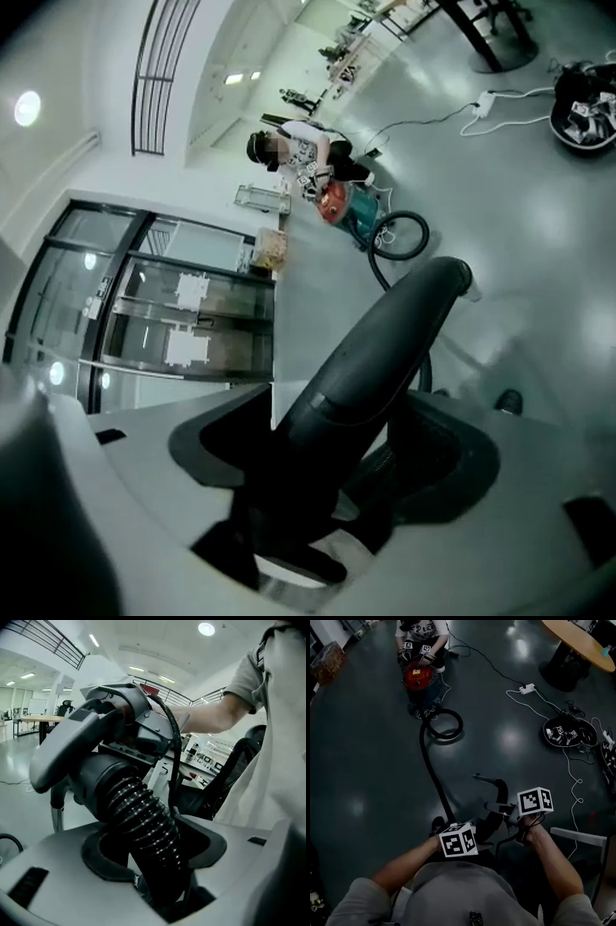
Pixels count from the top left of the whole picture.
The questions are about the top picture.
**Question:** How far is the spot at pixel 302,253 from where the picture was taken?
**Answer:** 2433 millimeters.

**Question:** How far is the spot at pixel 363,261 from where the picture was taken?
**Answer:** 1288 millimeters.

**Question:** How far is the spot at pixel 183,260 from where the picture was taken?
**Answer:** 2690 millimeters.

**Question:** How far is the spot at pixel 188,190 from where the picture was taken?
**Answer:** 2743 millimeters.

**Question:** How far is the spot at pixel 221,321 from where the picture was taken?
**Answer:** 2674 millimeters.

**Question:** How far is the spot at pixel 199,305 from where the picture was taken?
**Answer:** 2580 millimeters.

